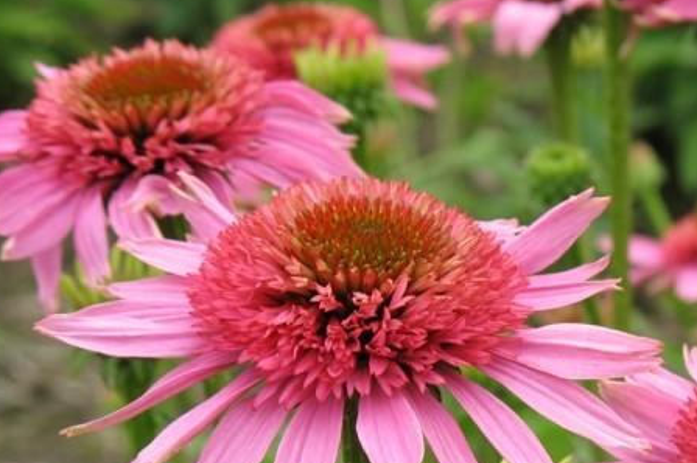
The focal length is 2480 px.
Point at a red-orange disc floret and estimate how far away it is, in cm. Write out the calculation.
Location: (357, 291)
Edge pixels: (189, 291), (521, 288)
Apparent span = sqrt((521 - 189)**2 + (291 - 288)**2) = 332 px
True span ~ 4.8 cm
Depth = focal length * true span / apparent span = 2480 * 4.8 / 332 = 35.9 cm
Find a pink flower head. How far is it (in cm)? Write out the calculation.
Location: (361, 342)
Edge pixels: (39, 328), (655, 342)
Apparent span = sqrt((655 - 39)**2 + (342 - 328)**2) = 616 px
True span ~ 8.9 cm
Depth = focal length * true span / apparent span = 2480 * 8.9 / 616 = 35.8 cm
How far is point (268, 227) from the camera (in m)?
0.367
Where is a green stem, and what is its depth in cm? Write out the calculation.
Location: (618, 153)
Edge pixels: (615, 3), (624, 327)
Apparent span = sqrt((624 - 615)**2 + (327 - 3)**2) = 324 px
True span ~ 6.6 cm
Depth = focal length * true span / apparent span = 2480 * 6.6 / 324 = 50.5 cm
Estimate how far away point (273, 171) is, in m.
0.434
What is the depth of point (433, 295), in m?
0.360
